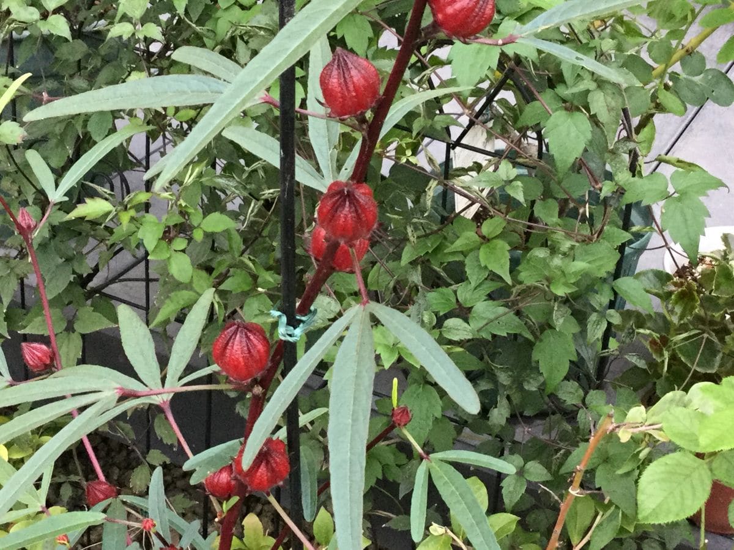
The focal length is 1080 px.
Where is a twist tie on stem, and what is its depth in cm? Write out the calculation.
Position in the image: (290, 330)
Edges: (278, 327), (315, 319)
Apparent span = sqrt((315 - 278)^2 + (327 - 319)^2) = 38 px
Real span ≈ 2.3 cm
Depth = focal length * real span / apparent span = 1080 * 2.3 / 38 = 65.4 cm
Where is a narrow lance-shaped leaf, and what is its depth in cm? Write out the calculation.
Position in the image: (136, 95)
Edges: (25, 114), (225, 84)
Apparent span = sqrt((225 - 25)^2 + (114 - 84)^2) = 202 px
Real span ≈ 10.6 cm
Depth = focal length * real span / apparent span = 1080 * 10.6 / 202 = 56.7 cm
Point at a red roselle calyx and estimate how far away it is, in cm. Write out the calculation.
Position in the image: (349, 84)
Edges: (345, 50), (353, 116)
Apparent span = sqrt((353 - 345)^2 + (116 - 50)^2) = 66 px
Real span ≈ 3.5 cm
Depth = focal length * real span / apparent span = 1080 * 3.5 / 66 = 57.3 cm
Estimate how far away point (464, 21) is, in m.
0.54
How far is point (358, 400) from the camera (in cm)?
55.5
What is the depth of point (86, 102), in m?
0.55
